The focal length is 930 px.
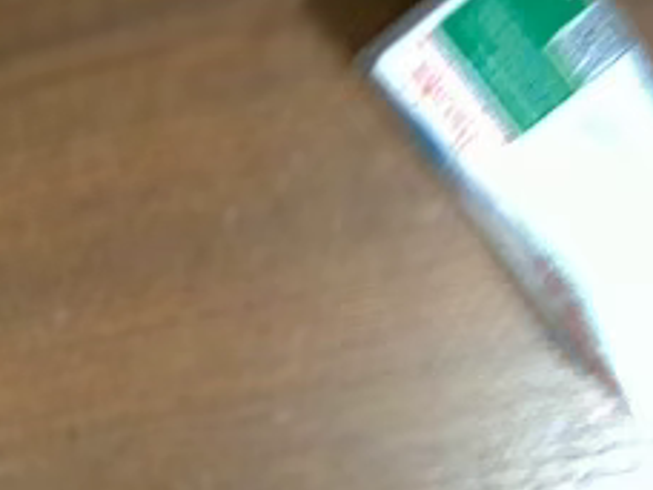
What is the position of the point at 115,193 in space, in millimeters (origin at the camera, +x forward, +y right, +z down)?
(250, -58, -14)

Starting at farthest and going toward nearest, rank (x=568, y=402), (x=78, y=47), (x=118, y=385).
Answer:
(x=568, y=402) > (x=118, y=385) > (x=78, y=47)

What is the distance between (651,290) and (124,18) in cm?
15.1

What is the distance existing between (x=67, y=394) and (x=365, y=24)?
0.432ft

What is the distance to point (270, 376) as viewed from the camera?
269mm

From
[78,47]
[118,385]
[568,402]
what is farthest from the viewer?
[568,402]

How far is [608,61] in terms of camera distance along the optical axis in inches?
9.26

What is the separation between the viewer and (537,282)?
0.27 meters

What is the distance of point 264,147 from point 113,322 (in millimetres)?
65

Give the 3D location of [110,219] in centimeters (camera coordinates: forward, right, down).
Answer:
(25.1, -6.0, -0.7)

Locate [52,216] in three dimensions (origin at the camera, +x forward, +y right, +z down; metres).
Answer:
(0.248, -0.075, -0.008)

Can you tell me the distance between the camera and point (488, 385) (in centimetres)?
28.1

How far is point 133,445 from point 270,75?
113mm

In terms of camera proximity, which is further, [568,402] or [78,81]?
[568,402]

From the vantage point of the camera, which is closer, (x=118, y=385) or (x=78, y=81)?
(x=78, y=81)

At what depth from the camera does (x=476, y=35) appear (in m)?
0.23

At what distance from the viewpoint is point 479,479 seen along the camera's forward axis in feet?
0.94

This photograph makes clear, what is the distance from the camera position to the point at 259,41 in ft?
0.81

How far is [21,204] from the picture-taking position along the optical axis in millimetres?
246

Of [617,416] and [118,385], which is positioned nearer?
[118,385]

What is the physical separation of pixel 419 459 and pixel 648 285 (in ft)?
0.27

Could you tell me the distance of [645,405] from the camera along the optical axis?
25.8cm

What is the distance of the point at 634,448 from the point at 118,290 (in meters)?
0.16
